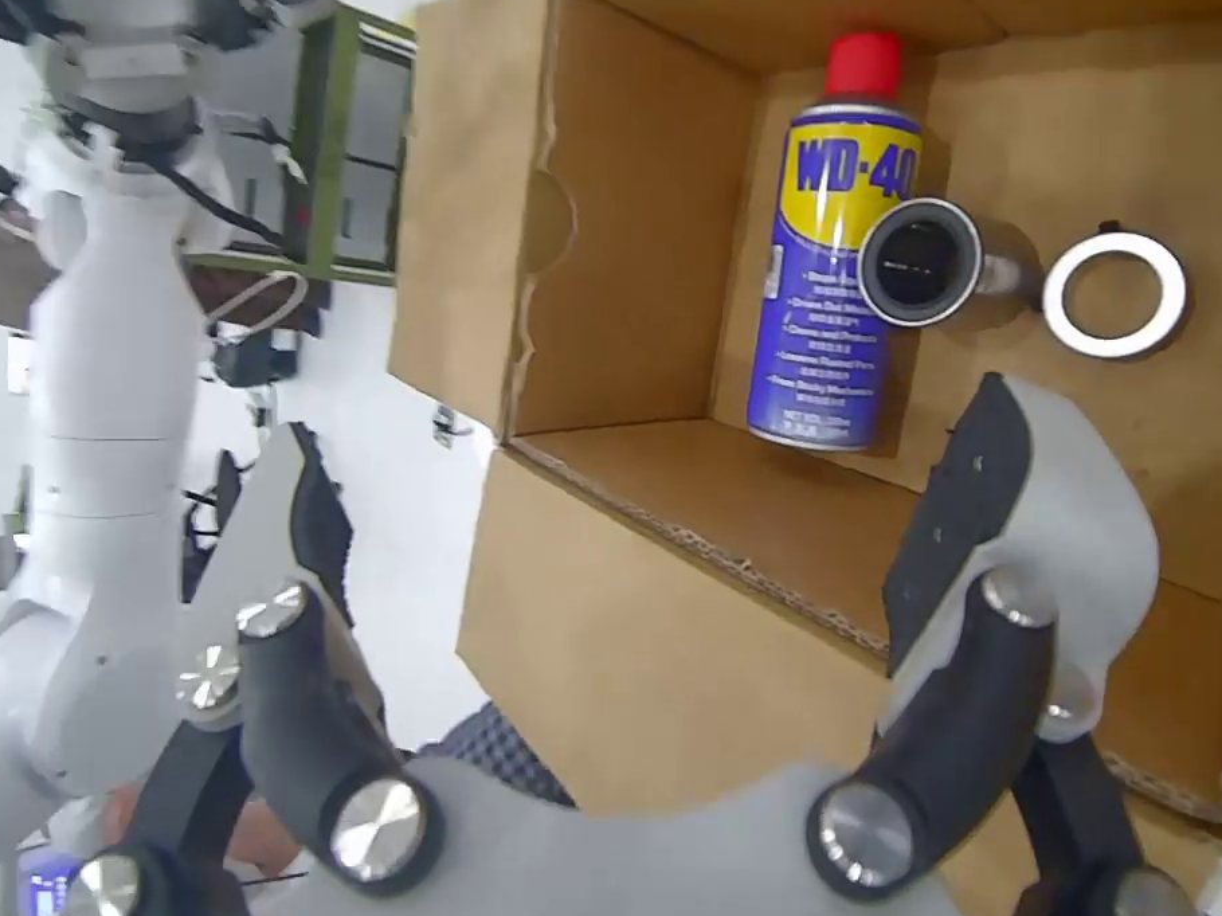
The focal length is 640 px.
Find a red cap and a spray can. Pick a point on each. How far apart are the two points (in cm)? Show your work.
Red cap: pixel (868, 58), depth ~ 29.1 cm
Spray can: pixel (850, 161), depth ~ 28.2 cm
Gap in the image plane ~ 5.4 cm
Depth gap = 29.1 - 28.2 = 0.9 cm
Total distance = sqrt(gap in the image plane**2 + depth gap**2) = sqrt(5.4**2 + 0.9**2) = 5.5 cm
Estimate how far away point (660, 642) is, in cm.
23.8
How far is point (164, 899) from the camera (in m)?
0.060
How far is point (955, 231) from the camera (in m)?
0.243
